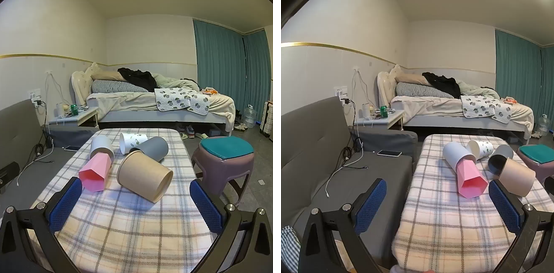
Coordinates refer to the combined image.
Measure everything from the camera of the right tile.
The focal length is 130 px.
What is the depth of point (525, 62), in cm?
232.1
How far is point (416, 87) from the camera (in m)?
1.637
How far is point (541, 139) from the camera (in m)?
2.003
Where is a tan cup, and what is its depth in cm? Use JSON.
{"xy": [517, 177], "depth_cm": 25.3}
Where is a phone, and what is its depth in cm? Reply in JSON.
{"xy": [389, 153], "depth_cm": 84.7}
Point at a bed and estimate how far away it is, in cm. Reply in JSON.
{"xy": [452, 105], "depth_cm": 150.1}
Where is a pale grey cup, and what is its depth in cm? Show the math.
Pixel: (456, 156)
Endpoints: (448, 163), (466, 149)
Apparent size = √((466 − 448)² + (163 − 149)²) = 23 px
Actual size ≈ 6.7 cm
Distance from the camera = focal length × actual size ÷ apparent size = 130 × 6.7 ÷ 23 = 37.9 cm
